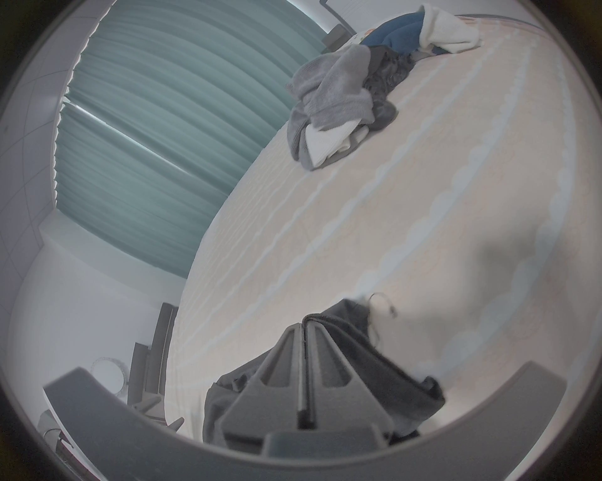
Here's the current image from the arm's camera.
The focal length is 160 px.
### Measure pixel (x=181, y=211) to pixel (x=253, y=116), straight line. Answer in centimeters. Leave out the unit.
123

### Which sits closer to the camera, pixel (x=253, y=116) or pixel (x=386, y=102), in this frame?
pixel (x=386, y=102)

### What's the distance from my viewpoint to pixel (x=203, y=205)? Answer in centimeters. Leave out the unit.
155

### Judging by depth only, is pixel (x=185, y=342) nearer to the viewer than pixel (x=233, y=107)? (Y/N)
Y

